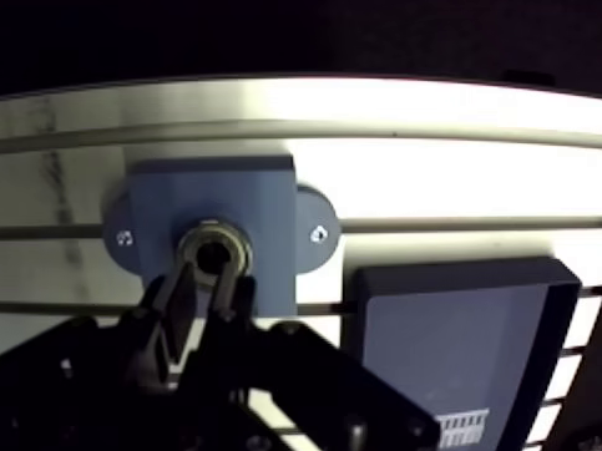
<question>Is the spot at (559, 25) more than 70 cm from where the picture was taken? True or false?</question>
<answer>True</answer>
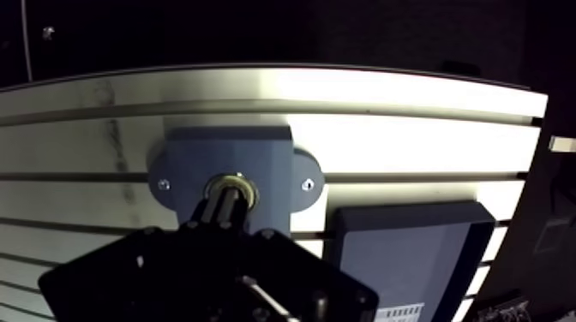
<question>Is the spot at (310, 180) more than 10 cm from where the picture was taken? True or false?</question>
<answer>True</answer>
